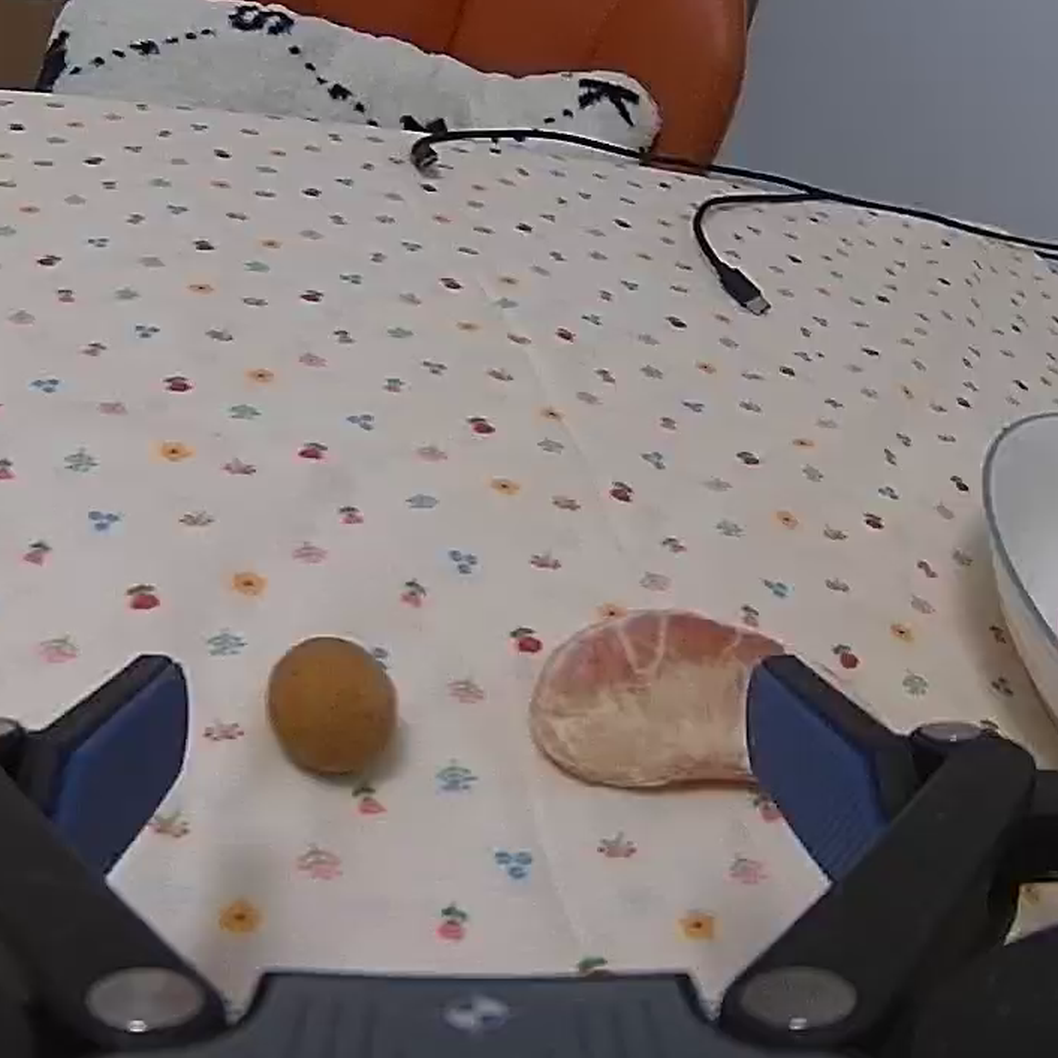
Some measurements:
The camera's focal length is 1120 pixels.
(1) Pushing it toward the image centre, which direction does the small brown fruit at (329, 704) go: right or left?
Solution: right
(2) If the image were mistakenly rotated a full 360 degrees, which side of centre would the small brown fruit at (329, 704) land on, right or left?
Solution: left
